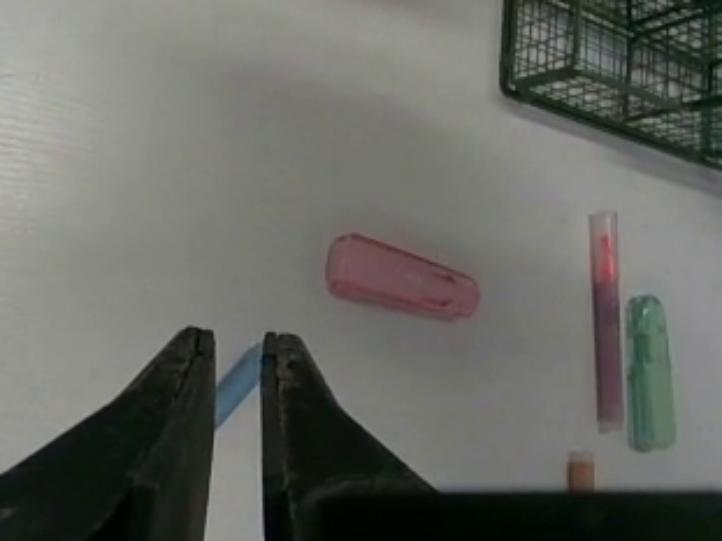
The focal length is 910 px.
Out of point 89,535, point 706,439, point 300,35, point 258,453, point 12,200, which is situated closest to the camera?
point 89,535

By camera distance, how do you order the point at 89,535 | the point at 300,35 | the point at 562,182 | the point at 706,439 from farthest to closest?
the point at 706,439
the point at 562,182
the point at 300,35
the point at 89,535

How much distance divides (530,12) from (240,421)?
27.4cm

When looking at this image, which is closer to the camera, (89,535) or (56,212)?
(89,535)

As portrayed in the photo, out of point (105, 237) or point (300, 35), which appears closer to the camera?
point (105, 237)

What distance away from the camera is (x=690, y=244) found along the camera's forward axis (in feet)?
1.876

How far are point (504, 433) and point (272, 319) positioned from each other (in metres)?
0.147

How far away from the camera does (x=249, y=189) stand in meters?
0.388

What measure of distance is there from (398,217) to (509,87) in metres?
0.103

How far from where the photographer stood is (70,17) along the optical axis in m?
0.344

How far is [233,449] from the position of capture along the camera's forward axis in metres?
0.376

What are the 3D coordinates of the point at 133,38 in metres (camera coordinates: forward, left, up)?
(0.360, 0.092, 0.094)

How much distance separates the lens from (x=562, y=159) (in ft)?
1.669

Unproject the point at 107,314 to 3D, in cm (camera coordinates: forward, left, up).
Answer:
(34.6, 9.8, -1.7)

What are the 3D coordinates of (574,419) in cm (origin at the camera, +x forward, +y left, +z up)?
(49.9, -11.2, -7.9)

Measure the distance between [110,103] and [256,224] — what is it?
0.080 m

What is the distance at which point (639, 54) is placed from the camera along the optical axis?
21.72 inches

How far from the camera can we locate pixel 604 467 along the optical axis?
51.1cm

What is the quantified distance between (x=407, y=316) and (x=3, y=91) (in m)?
0.208

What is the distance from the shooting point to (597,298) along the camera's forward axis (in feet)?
1.689

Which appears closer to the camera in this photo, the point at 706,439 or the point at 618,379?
the point at 618,379

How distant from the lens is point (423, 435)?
1.430ft
